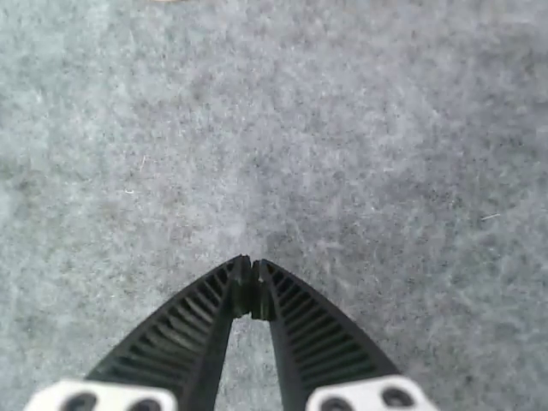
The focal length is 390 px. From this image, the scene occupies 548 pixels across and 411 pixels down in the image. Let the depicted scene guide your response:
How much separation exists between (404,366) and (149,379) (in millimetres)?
87

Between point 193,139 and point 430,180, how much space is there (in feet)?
0.298

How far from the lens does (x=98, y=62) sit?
6.33 inches

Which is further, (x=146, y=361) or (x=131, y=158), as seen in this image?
(x=131, y=158)

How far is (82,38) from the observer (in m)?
0.163

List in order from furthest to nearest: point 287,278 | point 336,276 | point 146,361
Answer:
point 336,276
point 287,278
point 146,361

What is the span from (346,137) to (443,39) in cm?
5.2

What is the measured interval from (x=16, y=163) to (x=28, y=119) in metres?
0.019

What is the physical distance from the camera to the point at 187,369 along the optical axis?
0.278 ft

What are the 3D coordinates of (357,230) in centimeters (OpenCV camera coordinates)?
(2.7, 0.9, 14.0)

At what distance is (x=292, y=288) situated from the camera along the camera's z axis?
0.372 ft

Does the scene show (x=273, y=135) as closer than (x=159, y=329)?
No

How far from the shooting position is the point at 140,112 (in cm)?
15.6

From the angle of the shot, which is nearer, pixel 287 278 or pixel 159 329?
pixel 159 329

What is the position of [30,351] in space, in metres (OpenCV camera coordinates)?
(-0.097, 0.056, 0.148)

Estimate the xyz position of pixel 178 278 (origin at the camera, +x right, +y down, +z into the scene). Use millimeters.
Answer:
(-39, 27, 145)

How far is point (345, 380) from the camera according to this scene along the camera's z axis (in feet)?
0.271

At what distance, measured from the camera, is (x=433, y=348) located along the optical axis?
0.131m

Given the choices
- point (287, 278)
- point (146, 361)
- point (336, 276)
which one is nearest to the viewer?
point (146, 361)

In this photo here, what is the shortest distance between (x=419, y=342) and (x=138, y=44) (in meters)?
0.157

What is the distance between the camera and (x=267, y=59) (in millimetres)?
152

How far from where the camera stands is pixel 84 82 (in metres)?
0.160

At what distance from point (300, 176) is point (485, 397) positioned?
97 mm
